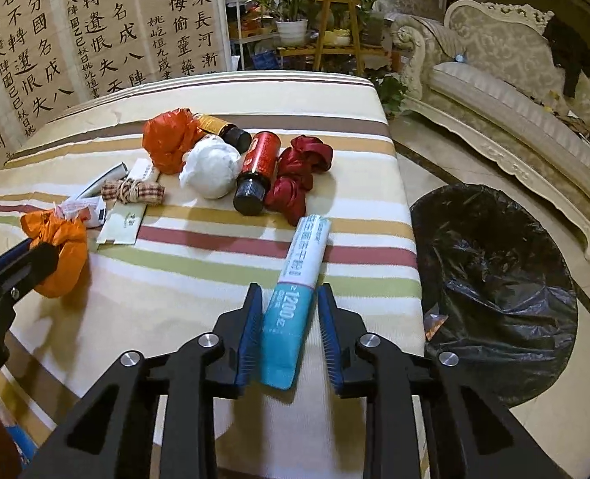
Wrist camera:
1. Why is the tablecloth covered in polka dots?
The tablecloth actually has stripes, not polka dots.
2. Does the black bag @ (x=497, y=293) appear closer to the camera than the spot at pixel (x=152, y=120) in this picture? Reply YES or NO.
NO
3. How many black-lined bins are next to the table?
Just one.
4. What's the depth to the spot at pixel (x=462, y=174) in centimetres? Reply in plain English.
115.7 centimeters.
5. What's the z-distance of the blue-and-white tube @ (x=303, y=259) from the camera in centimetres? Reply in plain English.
That's 13.0 centimeters.
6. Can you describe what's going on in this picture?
A black gripper is reaching over a table with a striped cloth, its jaws on either side of a blue-and-white packet. Other small items, including crumpled wads and battery-like cylinders, lie further back on the table. A bin lined with a black bag stands beside the table, and there is an ornate sofa in the background.
